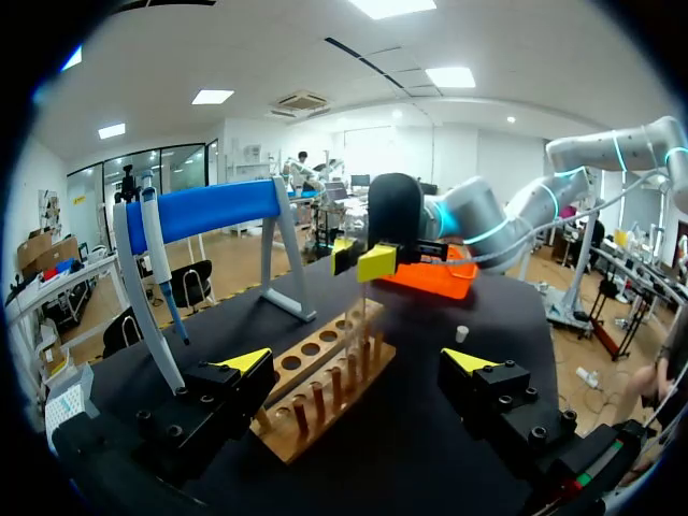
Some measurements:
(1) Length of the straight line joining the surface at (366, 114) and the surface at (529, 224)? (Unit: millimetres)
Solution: 4915 millimetres
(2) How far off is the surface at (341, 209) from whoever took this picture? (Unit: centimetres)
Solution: 203.3 centimetres
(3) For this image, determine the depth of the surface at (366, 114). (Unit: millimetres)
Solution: 4052 millimetres
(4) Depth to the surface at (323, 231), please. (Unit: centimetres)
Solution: 271.8 centimetres
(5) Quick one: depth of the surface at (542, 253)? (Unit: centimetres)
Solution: 349.0 centimetres
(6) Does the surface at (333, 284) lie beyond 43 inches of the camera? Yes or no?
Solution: No
